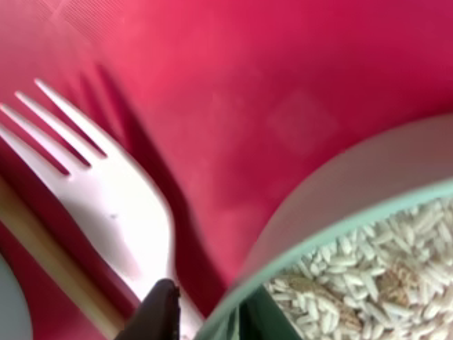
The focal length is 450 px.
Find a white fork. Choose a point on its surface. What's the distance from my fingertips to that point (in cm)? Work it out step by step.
Where the fingertips would meet: pixel (207, 300), depth ≈ 9.5 cm
White fork: pixel (107, 191), depth ≈ 11.0 cm
Forward = object depth − fingertip depth = 11.0 − 9.5 = 1.5 cm
Right of the fingertips ≈ -2.5 cm
Down from the fingertips ≈ -2.1 cm
Straight-line distance = √(forward² + right² + down²) = √(1.5² + (-2.5)² + (-2.1)²) = 3.6 cm
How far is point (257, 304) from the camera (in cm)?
7.8
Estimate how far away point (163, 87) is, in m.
0.102
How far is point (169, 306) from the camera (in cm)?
8.1
